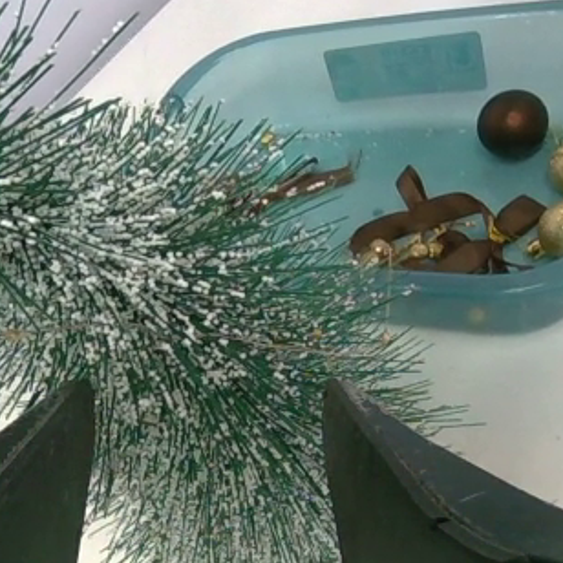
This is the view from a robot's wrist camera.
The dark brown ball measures five centimetres across.
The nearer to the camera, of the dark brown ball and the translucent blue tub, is the dark brown ball.
